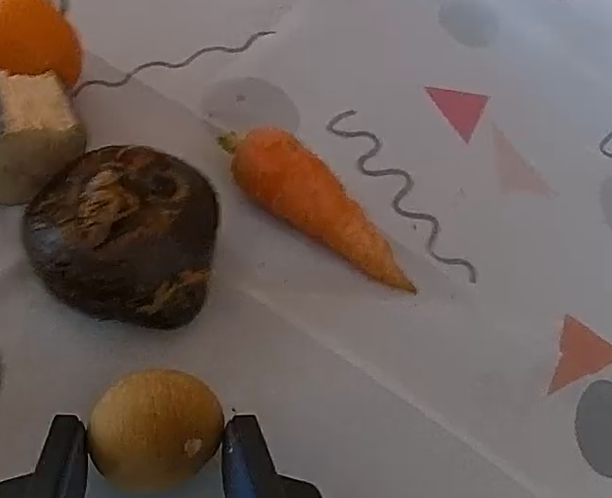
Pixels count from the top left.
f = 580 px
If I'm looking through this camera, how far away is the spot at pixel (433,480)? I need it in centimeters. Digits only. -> 13.6
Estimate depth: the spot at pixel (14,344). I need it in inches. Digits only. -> 5.0
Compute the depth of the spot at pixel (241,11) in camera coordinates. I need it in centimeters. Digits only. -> 20.7
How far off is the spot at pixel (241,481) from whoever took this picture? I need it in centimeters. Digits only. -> 9.6
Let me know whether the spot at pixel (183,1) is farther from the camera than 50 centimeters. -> no
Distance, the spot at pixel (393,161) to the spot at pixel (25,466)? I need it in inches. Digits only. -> 5.5
